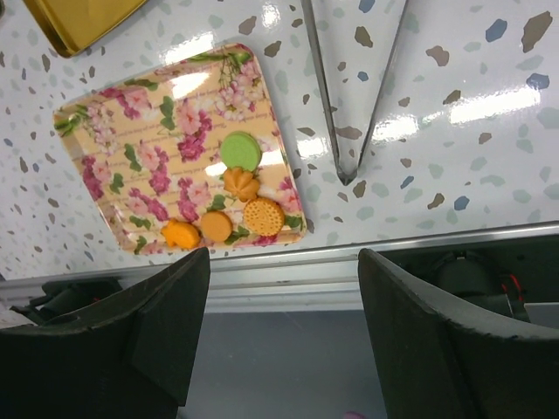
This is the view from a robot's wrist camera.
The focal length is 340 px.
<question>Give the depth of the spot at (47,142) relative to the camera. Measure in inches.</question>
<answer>18.5 inches</answer>
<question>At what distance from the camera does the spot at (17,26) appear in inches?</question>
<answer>15.6 inches</answer>
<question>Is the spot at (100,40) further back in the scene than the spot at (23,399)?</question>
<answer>yes</answer>
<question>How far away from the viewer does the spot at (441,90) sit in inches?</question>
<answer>11.3 inches</answer>
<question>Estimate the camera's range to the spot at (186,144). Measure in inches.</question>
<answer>15.3 inches</answer>
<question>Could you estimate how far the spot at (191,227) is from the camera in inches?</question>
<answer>17.2 inches</answer>
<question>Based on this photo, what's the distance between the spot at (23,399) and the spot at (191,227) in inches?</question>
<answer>15.6 inches</answer>
